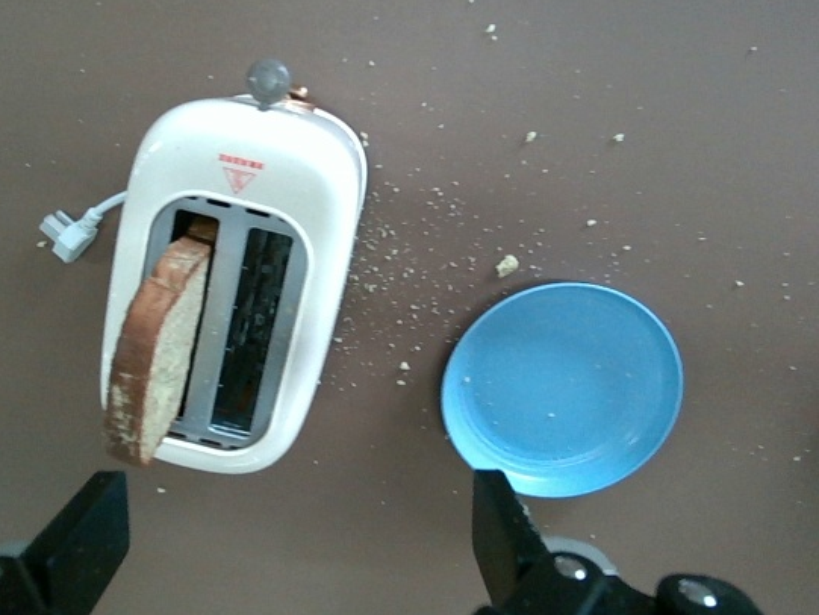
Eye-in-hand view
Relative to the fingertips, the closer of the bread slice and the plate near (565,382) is the bread slice.
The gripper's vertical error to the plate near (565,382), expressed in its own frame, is 7.1 cm down.
